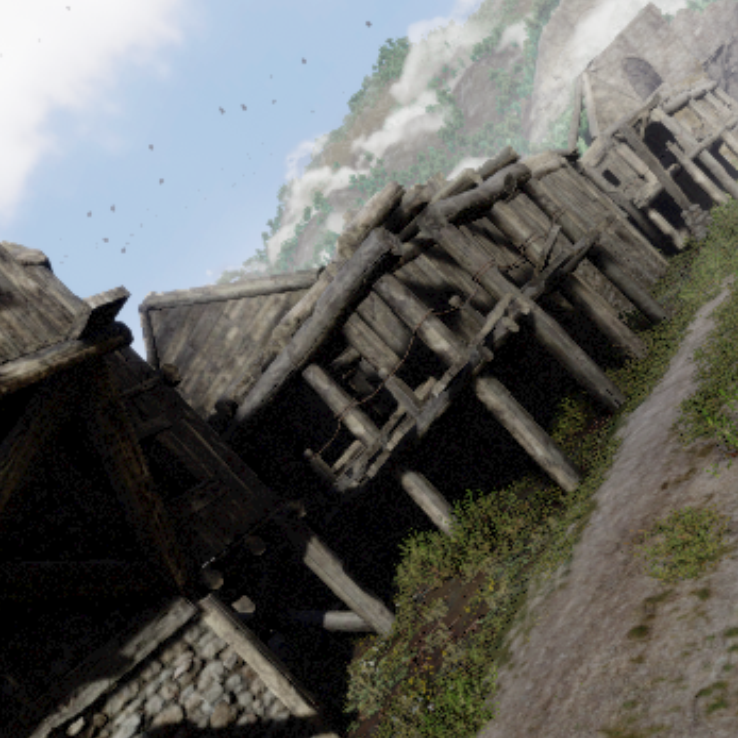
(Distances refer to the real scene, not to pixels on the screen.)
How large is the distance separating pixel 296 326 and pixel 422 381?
273 cm

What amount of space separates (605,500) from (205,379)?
1173 centimetres

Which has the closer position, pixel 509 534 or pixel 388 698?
pixel 388 698

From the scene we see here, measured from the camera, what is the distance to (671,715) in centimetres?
409

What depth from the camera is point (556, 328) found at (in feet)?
38.8

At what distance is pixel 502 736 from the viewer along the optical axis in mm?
5327

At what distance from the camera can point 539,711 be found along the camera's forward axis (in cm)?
525

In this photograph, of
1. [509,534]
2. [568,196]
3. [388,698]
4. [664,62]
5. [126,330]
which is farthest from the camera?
[664,62]

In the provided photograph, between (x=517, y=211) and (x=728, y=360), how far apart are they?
12315 mm

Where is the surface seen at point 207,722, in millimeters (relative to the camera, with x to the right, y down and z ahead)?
(-1924, 4246, 7863)

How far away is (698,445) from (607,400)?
4.44 metres

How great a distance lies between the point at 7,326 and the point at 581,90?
32635 millimetres

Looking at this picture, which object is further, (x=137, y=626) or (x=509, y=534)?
(x=509, y=534)

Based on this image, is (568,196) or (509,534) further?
(568,196)

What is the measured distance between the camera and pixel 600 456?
938cm

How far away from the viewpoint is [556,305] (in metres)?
17.8

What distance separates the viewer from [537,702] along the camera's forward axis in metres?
5.38

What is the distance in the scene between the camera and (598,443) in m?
10.8

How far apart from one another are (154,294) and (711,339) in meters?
12.4

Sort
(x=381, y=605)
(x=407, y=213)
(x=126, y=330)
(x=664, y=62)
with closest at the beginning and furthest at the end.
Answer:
1. (x=126, y=330)
2. (x=381, y=605)
3. (x=407, y=213)
4. (x=664, y=62)

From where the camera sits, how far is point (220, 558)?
374 inches

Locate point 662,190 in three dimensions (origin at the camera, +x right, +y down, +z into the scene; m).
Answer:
(12.16, -7.20, 28.20)

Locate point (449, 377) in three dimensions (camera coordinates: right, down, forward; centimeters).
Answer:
(118, 16, 964)
